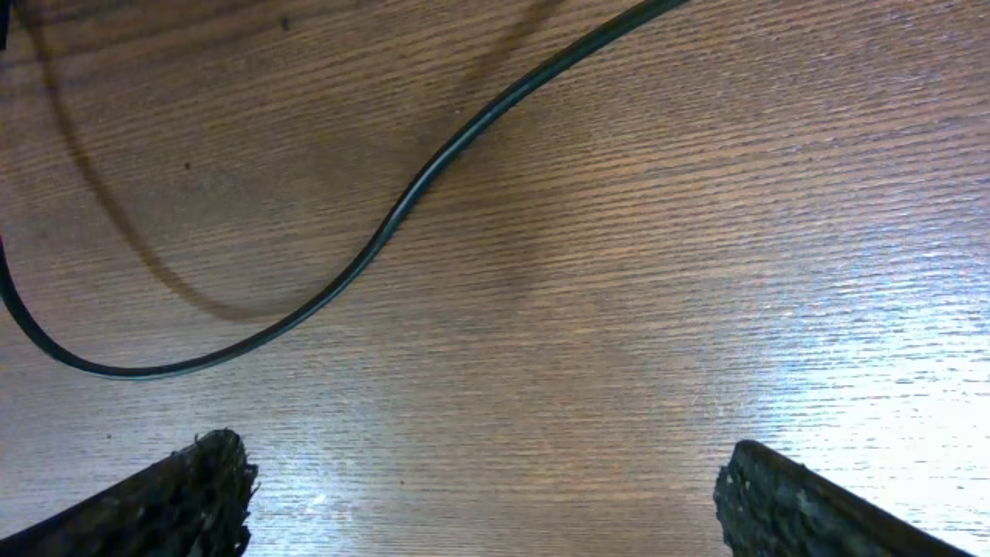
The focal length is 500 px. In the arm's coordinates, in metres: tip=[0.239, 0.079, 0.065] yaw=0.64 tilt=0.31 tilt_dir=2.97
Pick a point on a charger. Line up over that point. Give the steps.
Charger: pixel (418, 195)
Where the gripper would land: (541, 336)
Offset right in the picture ~ -0.042 m
Offset up in the picture ~ 0.046 m
Picture right, in the arm's axes = (cos(yaw), sin(yaw)) = (cos(0.64), sin(0.64)) = (0.802, 0.597)
Picture up, in the arm's axes = (-sin(yaw), cos(yaw)) = (-0.597, 0.802)
Move = offset right * picture right + offset up * picture up = -0.042 * (0.802, 0.597) + 0.046 * (-0.597, 0.802) = (-0.061, 0.012) m
Goal = tip + move = (0.239, 0.079) + (-0.061, 0.012) = (0.178, 0.091) m
Length of the move = sqrt((-0.061)**2 + 0.012**2) = 0.062 m
Lined up before the move (within 0.02 m)? 0.062 >= 0.02, so no
